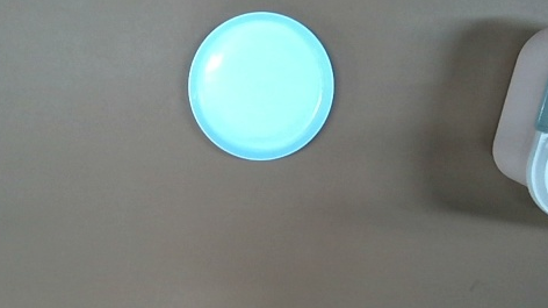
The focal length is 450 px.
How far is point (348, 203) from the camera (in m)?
0.62
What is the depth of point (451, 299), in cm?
64.9
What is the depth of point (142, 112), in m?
0.60
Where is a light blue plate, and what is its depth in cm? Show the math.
Pixel: (261, 85)
Endpoints: (261, 13), (261, 159)
Apparent span = 159 − 13 = 146 px
Physical span ≈ 18.5 cm
Distance from the camera = focal length × physical span / apparent span = 450 × 18.5 / 146 = 57.0 cm
